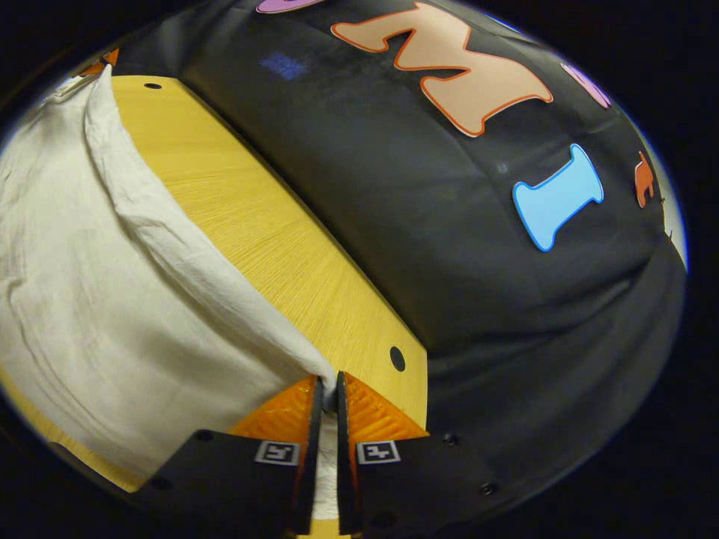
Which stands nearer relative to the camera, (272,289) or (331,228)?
(272,289)

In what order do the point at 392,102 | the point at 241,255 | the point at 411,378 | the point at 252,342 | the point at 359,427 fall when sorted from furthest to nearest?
the point at 411,378, the point at 392,102, the point at 241,255, the point at 252,342, the point at 359,427

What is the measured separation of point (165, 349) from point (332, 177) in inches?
16.62

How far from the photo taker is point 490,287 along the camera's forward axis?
1.563 feet

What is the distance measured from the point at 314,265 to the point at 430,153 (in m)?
0.311

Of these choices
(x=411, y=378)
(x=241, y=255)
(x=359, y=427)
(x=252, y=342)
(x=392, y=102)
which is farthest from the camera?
(x=411, y=378)

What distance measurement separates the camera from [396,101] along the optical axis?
337 mm

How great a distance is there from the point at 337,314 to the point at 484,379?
1.740ft

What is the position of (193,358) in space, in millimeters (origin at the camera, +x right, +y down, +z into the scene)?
(-113, 70, 127)

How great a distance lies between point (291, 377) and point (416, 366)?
1.403ft

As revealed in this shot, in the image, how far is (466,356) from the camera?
57.2 cm

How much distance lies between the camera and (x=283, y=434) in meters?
0.069

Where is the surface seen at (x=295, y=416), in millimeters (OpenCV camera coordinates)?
(-26, 73, 84)

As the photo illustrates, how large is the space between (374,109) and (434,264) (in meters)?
0.368

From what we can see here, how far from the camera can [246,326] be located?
13.9 centimetres

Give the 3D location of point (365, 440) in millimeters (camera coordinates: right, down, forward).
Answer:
(5, 74, 70)

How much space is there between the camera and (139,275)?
0.382ft

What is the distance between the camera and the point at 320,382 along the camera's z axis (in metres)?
0.127

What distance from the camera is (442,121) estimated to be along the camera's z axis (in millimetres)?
343

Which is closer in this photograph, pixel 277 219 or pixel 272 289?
pixel 272 289

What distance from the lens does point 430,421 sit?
517 millimetres

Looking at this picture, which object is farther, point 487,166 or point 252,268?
point 487,166

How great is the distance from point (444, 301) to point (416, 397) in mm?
244
